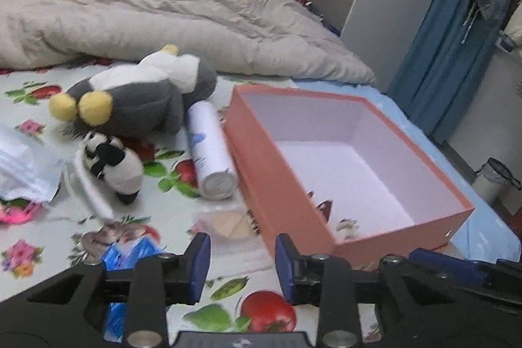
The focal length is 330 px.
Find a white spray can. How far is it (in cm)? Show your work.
Position in the image: (210, 152)
Endpoints: (190, 155), (227, 146)
Apparent span = sqrt((227 - 190)^2 + (155 - 146)^2) = 38 px
True span: about 6.0 cm
Distance from the camera = focal length * true span / apparent span = 330 * 6.0 / 38 = 52.1 cm
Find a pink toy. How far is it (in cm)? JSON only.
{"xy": [7, 215], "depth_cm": 35.5}
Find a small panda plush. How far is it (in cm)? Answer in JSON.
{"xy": [113, 163], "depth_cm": 39.7}
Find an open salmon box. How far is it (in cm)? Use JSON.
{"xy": [341, 161], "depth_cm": 66.7}
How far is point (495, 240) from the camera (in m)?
0.604
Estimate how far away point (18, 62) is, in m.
0.614
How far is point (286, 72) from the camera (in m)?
0.892
